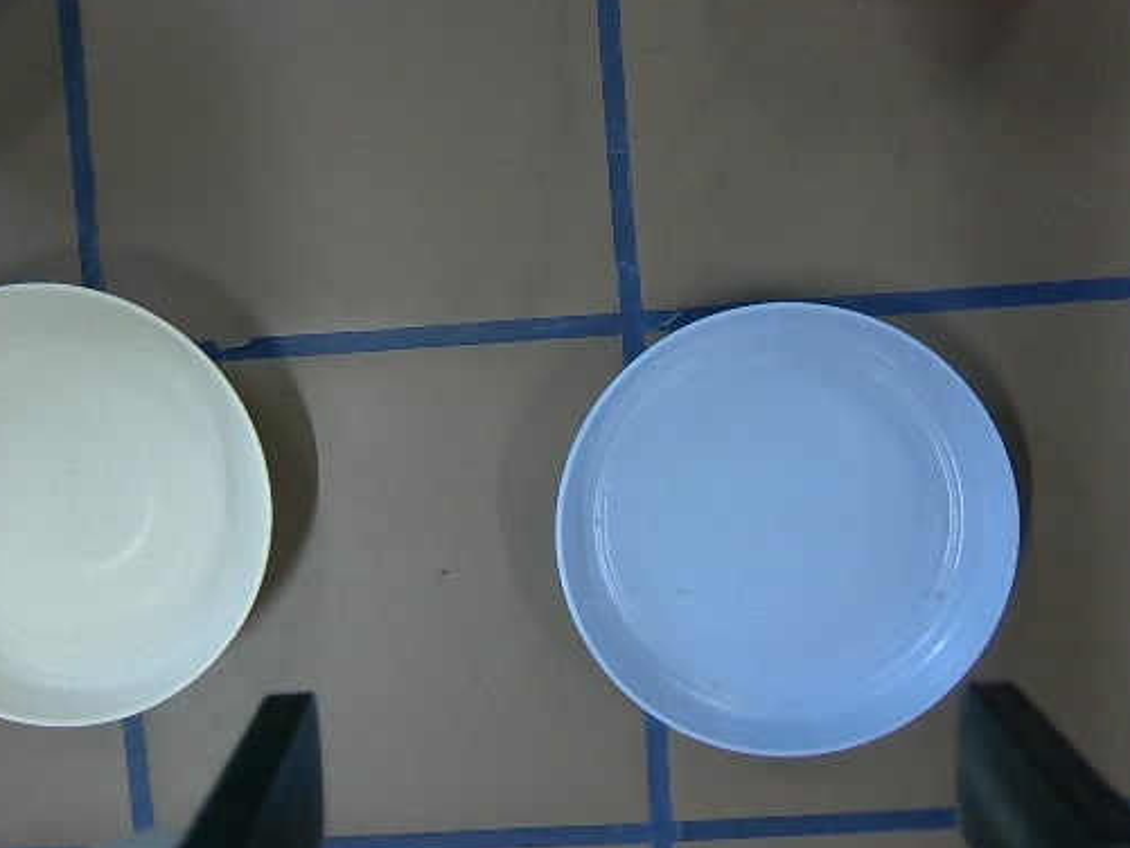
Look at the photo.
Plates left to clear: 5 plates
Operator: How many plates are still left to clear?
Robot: 5 plates
Operator: Ignore everything else; how wide is the blue plate at pixel (786, 526), in millimetres? Number only.
Robot: 200
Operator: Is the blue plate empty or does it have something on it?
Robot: It is empty.
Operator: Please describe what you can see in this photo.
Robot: A light blue round plate sits on the right, and a cream one is partly cut off at the left edge. Blue lines form a grid on the brownish surface beneath them. Dark, blurry gripper fingers show at the bottom left and bottom right.
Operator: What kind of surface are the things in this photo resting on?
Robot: They rest on a flat brownish-grey surface marked with a grid of blue lines.
